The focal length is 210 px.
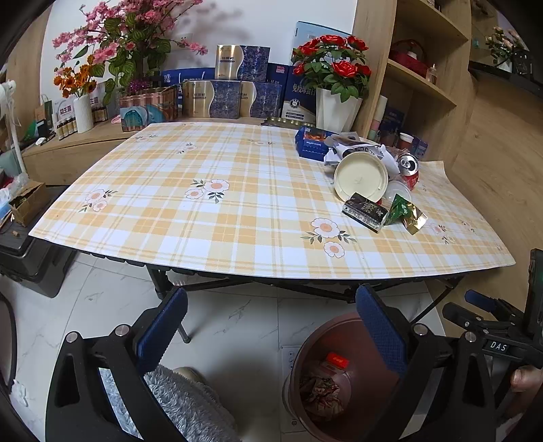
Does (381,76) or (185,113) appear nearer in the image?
(381,76)

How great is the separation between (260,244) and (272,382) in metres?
0.512

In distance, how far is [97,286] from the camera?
591mm

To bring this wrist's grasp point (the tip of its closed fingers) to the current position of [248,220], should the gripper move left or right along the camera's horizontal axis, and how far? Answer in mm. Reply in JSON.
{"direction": "left", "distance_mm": 26}

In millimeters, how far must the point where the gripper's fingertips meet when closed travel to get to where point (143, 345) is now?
87

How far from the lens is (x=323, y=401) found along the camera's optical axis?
0.356 meters

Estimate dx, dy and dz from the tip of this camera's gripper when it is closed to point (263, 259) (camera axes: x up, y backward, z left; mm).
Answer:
(0, -85, 7)

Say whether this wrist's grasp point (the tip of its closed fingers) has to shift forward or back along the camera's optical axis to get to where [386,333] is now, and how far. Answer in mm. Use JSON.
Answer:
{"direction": "back", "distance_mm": 61}

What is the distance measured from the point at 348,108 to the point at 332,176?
0.404 meters

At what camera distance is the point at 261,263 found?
211 millimetres

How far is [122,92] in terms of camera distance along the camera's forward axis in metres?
0.646

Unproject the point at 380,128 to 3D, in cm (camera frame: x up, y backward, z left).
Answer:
(49.8, -87.5, -56.6)

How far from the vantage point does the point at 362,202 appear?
299mm

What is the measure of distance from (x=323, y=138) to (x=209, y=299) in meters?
0.628

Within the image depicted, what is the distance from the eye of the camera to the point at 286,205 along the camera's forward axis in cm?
29.6

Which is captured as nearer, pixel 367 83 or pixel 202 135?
pixel 202 135

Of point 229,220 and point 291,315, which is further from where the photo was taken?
point 291,315

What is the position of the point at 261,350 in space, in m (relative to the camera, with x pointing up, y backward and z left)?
(-0.384, -0.569, 0.027)

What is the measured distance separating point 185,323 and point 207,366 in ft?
0.534

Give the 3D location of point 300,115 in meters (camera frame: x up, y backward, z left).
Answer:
(0.503, -0.852, -0.140)

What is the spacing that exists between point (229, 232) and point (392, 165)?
27.3cm

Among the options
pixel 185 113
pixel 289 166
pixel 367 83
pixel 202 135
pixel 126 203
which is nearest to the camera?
pixel 126 203

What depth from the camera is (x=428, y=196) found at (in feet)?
1.442

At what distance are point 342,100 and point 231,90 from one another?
1.414ft

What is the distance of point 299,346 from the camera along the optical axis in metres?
0.589

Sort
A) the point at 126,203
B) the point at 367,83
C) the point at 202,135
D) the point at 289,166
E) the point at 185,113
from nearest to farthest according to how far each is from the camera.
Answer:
1. the point at 126,203
2. the point at 289,166
3. the point at 202,135
4. the point at 367,83
5. the point at 185,113

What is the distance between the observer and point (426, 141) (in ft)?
2.426
